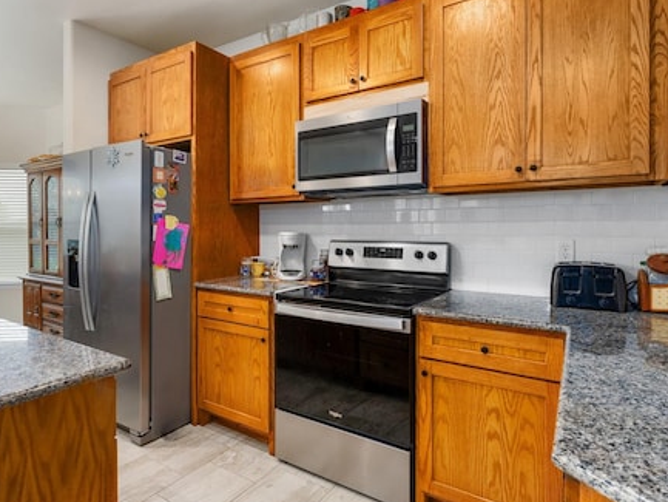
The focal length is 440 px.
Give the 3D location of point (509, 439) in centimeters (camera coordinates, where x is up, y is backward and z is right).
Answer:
(-71, -169, 65)

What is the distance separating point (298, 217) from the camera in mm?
2920

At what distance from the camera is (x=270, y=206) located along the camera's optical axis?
121 inches

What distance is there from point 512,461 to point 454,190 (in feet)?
3.80

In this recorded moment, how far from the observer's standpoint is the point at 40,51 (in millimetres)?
3346

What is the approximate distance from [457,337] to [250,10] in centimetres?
241

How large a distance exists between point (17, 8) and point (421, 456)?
354 centimetres

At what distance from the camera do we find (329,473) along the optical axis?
6.81ft

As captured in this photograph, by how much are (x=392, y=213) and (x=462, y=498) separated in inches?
57.1

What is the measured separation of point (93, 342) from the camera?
2553 millimetres

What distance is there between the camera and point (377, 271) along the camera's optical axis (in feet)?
8.31

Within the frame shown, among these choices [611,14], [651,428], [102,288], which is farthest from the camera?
[102,288]

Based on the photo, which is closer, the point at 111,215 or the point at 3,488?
the point at 3,488

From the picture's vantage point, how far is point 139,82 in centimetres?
286

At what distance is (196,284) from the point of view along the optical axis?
260 cm

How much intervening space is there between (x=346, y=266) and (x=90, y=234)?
1550 millimetres

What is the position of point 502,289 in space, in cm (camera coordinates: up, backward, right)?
(-20, -227, 83)

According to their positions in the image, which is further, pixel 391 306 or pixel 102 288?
pixel 102 288

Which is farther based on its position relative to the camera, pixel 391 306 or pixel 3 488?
pixel 391 306

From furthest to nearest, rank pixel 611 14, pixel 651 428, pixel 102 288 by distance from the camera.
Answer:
pixel 102 288 → pixel 611 14 → pixel 651 428

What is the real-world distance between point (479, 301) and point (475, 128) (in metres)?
0.77

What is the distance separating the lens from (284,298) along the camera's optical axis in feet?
7.25

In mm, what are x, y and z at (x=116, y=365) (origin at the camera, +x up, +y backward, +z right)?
(-270, -986, -517)
